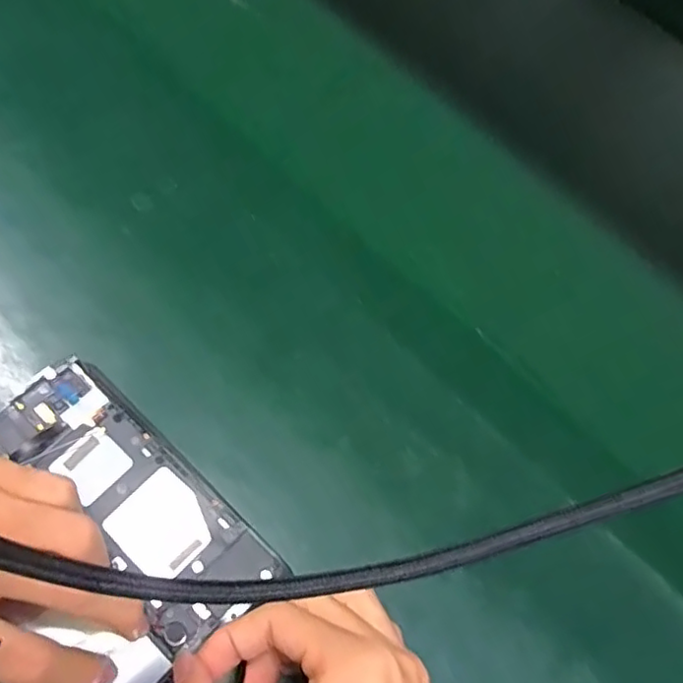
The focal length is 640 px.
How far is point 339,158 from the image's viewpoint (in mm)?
424

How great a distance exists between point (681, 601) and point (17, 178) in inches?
17.37

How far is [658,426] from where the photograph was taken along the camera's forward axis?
40.6 centimetres

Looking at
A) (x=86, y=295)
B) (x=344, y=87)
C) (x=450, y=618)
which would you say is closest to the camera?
(x=450, y=618)

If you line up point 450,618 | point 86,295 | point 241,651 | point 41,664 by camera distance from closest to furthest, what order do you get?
point 41,664 → point 241,651 → point 450,618 → point 86,295

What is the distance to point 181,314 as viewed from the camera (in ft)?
1.19

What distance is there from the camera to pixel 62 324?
1.130ft

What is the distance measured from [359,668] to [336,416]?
0.16 meters

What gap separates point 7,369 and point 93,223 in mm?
103

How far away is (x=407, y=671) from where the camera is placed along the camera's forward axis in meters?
0.24

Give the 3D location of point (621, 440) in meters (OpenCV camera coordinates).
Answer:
(0.155, 0.059, 0.390)

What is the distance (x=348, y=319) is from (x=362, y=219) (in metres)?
0.07

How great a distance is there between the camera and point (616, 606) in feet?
1.12

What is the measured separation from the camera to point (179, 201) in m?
0.39

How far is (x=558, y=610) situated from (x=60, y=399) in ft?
0.90

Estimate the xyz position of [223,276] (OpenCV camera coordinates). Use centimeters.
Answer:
(-7.0, -3.7, 37.4)

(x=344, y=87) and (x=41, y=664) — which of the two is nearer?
(x=41, y=664)

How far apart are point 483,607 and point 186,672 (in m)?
0.16

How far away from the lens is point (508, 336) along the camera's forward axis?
410mm

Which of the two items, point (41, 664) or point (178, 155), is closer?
point (41, 664)

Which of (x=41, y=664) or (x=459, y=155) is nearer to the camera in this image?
(x=41, y=664)

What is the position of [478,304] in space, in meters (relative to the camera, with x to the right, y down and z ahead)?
(0.080, -0.019, 0.415)

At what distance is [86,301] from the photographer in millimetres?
354
